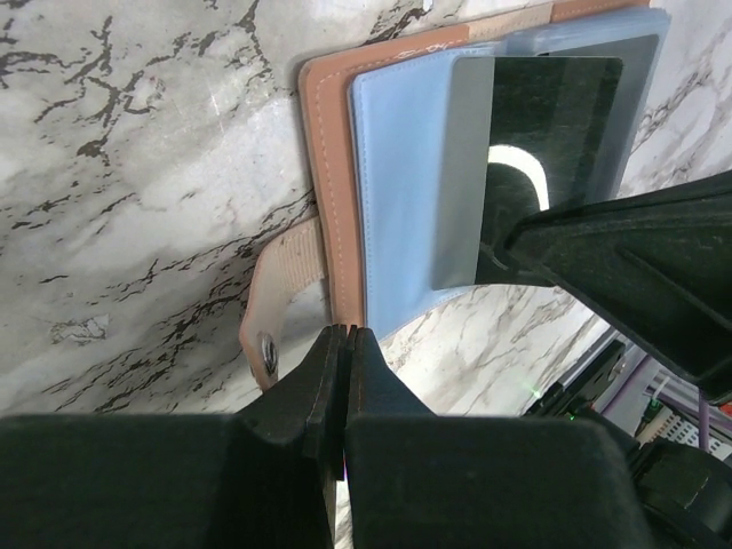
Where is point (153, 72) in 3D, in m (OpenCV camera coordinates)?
(-0.043, -0.042, 0.089)

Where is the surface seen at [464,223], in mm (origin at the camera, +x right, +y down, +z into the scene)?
(35, -21, 164)

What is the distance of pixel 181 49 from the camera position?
9.0 cm

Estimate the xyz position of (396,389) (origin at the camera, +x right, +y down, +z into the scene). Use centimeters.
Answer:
(0.5, 2.2, 9.0)

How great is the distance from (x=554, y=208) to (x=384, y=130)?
0.079 metres

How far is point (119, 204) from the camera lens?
0.317 feet

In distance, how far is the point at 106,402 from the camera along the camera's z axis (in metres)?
0.117

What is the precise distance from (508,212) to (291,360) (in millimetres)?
95

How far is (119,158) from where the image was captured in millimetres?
92

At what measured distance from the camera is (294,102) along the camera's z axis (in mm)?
111

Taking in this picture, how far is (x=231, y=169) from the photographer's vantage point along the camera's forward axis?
10.9 centimetres

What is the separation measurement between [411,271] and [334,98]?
0.069 metres

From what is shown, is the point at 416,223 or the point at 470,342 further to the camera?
the point at 470,342

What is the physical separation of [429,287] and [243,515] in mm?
140

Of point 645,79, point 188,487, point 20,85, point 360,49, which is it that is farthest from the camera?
point 645,79

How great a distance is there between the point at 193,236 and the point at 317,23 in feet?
0.194

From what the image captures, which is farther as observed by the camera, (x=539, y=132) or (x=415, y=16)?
(x=539, y=132)

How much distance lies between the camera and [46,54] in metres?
0.078

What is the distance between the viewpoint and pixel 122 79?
0.283ft

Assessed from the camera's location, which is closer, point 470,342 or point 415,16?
point 415,16

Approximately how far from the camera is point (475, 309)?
0.725 feet

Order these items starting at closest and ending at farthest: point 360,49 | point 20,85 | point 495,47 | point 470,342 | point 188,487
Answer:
point 188,487 → point 20,85 → point 360,49 → point 495,47 → point 470,342

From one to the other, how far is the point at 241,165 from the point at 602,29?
0.125m
